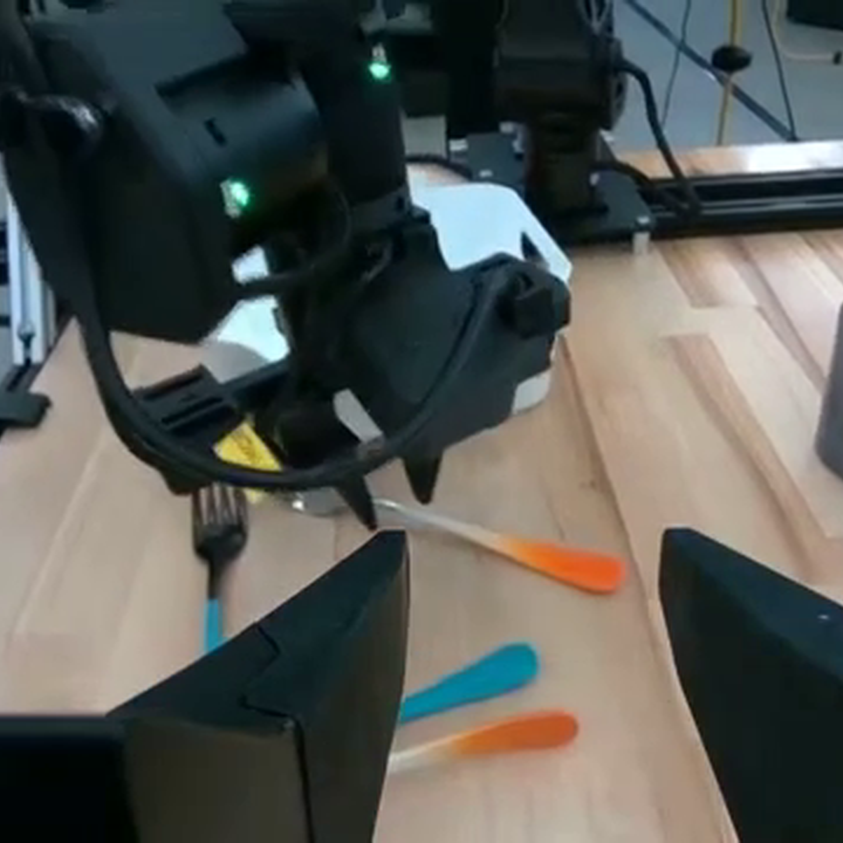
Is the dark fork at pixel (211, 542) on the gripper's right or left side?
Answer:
Left.
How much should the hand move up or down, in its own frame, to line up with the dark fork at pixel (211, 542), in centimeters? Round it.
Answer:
12 cm down.
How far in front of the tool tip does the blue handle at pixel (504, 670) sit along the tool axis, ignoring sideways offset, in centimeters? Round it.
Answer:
15 cm.
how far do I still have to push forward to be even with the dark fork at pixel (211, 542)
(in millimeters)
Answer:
218 mm.
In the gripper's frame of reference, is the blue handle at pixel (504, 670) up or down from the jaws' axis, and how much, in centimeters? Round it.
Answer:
14 cm down.
